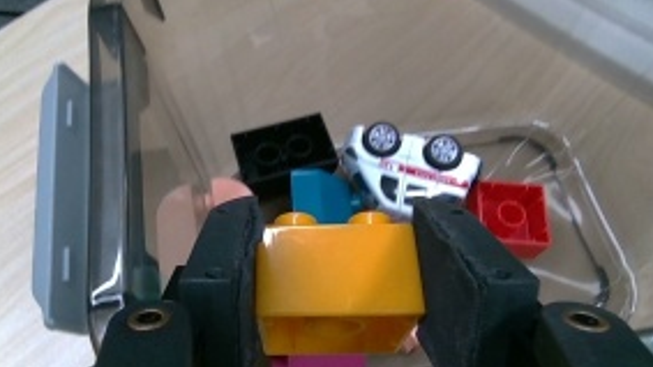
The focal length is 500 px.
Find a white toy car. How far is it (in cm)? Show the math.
Position in the image: (402, 167)
Edges: (343, 161), (470, 185)
Apparent size = √((470 − 343)² + (185 − 161)²) = 129 px
Physical size ≈ 5.8 cm
Depth = focal length × physical size / apparent size = 500 × 5.8 / 129 = 22.5 cm
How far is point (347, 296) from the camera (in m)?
0.094
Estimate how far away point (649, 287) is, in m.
0.245
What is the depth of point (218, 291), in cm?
7.3
